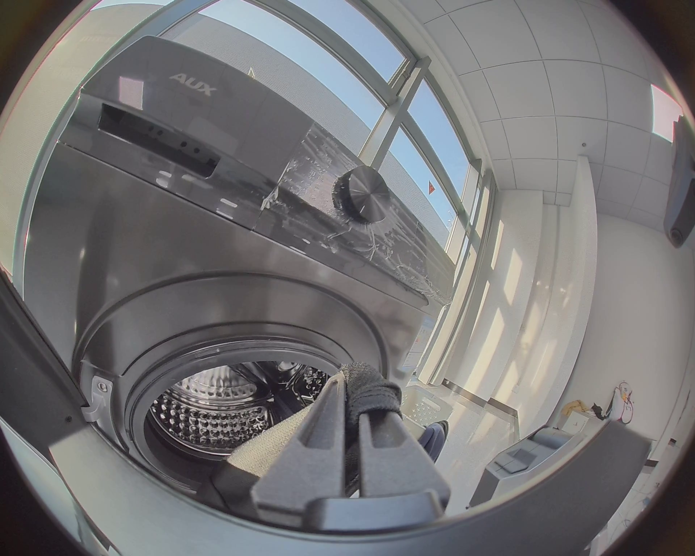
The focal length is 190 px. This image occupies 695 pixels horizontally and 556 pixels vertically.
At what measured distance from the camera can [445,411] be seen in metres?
0.732

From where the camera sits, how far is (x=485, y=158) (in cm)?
184.1

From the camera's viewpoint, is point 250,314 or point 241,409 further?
point 241,409

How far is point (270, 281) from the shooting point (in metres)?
0.161

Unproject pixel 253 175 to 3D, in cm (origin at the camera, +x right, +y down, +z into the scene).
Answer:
(-6.9, -7.5, 11.9)

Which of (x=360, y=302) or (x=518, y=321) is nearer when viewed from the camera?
(x=360, y=302)

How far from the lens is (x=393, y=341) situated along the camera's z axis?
282mm

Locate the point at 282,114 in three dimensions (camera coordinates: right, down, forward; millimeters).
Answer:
(-55, -138, 123)

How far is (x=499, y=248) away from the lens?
2.039 metres

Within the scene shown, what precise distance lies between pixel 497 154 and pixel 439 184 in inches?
45.25

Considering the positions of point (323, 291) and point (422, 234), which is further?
point (422, 234)

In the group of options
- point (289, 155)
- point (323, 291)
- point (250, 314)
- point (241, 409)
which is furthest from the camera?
point (241, 409)

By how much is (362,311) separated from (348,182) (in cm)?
14.5

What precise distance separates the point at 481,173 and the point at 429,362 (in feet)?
8.341

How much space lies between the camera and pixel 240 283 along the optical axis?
0.480ft

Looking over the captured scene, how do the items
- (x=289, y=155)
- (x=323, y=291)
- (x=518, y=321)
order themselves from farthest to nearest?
(x=518, y=321)
(x=323, y=291)
(x=289, y=155)

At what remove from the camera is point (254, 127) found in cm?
11.1

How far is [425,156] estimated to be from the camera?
1.370m

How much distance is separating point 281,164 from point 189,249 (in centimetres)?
9.5

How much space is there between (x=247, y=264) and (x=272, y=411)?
557 mm

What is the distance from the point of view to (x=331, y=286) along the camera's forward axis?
0.191 meters

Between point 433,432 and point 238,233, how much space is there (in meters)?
0.779

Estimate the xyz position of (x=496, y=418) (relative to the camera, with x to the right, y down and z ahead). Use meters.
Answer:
(1.779, 1.696, 1.525)
